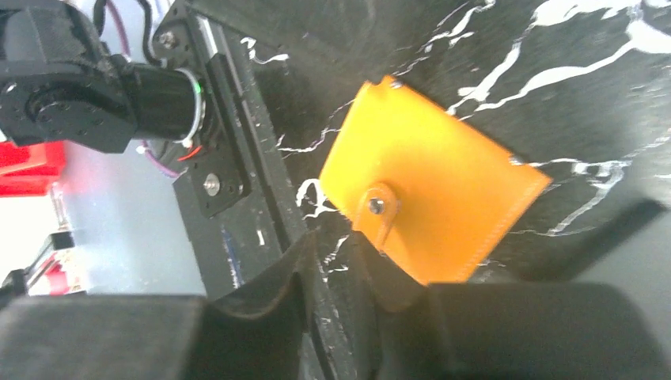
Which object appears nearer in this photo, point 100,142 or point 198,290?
point 100,142

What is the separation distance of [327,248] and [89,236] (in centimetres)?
49.5

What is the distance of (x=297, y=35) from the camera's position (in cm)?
10.0

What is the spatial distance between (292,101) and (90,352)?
23.1cm

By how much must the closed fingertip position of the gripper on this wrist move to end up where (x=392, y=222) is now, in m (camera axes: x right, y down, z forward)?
(0.032, -0.003, 0.036)

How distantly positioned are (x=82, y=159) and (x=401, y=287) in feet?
2.011

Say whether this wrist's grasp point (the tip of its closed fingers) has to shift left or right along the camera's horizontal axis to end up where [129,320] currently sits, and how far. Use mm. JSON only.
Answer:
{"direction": "left", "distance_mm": 18}

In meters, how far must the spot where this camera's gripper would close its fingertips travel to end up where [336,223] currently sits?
0.082

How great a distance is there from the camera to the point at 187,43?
31.4cm

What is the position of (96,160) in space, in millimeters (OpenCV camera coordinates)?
(-347, -48, 493)

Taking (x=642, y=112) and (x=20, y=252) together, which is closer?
(x=642, y=112)

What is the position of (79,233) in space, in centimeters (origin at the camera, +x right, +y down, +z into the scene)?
(-43.4, 6.7, 57.4)

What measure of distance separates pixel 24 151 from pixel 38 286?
1.025 ft

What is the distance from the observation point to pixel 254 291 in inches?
3.14

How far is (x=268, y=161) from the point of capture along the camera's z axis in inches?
10.71

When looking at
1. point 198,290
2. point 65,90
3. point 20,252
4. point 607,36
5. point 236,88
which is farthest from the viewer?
point 20,252

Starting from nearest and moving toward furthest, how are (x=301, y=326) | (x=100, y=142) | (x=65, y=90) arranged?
(x=301, y=326)
(x=65, y=90)
(x=100, y=142)

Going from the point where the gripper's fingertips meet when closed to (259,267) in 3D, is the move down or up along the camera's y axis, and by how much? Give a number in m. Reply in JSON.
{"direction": "down", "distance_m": 0.044}

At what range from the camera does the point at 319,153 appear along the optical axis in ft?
0.771

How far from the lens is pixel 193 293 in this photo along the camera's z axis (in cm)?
35.3

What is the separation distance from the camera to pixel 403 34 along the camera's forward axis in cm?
19.0

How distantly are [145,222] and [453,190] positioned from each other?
1.236 ft

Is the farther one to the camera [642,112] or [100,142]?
[100,142]

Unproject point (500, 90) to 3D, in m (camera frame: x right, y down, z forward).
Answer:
(0.079, -0.049, 0.163)

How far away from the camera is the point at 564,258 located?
0.153 metres

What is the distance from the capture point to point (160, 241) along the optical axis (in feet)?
1.279

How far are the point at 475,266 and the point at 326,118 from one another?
0.426 ft
